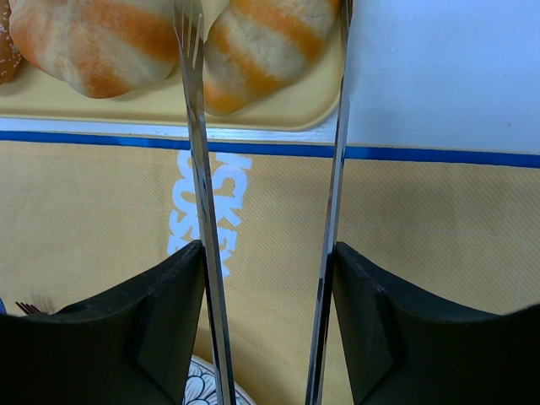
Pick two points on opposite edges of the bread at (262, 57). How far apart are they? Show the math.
Real size ≈ 6.7 cm
Edge pixels: (204, 57), (321, 57)
Size in pixels = 321 - 204 = 117 px
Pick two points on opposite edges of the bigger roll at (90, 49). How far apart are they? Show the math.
Real size ≈ 9.8 cm
Edge pixels: (18, 49), (177, 49)
Size in pixels = 177 - 18 = 159 px
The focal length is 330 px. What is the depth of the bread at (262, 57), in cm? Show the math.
Distance = focal length * real size / size in pixels = 330 * 6.7 / 117 = 18.9 cm
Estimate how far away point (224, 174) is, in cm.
23.3
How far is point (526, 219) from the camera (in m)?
0.20
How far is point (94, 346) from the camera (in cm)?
5.8
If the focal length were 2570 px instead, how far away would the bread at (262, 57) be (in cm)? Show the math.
Distance = focal length * real size / size in pixels = 2570 * 6.7 / 117 = 147.2 cm
